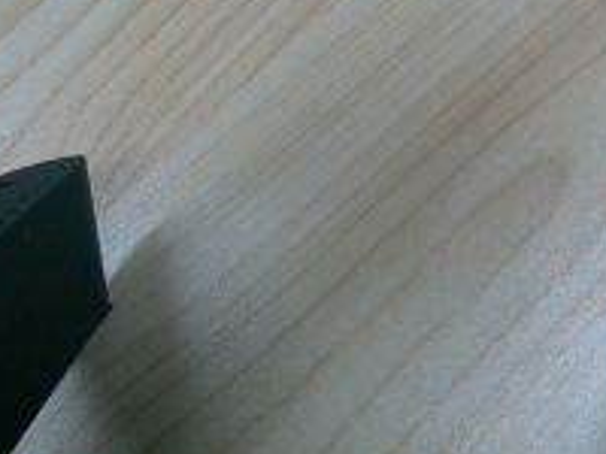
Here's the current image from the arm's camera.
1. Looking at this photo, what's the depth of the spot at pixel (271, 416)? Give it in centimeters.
approximately 9.4 centimeters
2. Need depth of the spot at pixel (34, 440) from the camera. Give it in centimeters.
approximately 9.6 centimeters
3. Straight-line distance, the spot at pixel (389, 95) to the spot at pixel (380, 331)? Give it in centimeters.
approximately 3.9 centimeters
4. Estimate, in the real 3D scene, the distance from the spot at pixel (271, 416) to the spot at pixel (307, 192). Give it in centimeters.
approximately 3.4 centimeters
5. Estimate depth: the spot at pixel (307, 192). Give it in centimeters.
approximately 10.4 centimeters
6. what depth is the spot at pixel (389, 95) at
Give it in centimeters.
approximately 10.9 centimeters
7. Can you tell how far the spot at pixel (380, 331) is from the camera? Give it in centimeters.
approximately 9.6 centimeters
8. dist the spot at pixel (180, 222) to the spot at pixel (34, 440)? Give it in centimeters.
approximately 3.6 centimeters
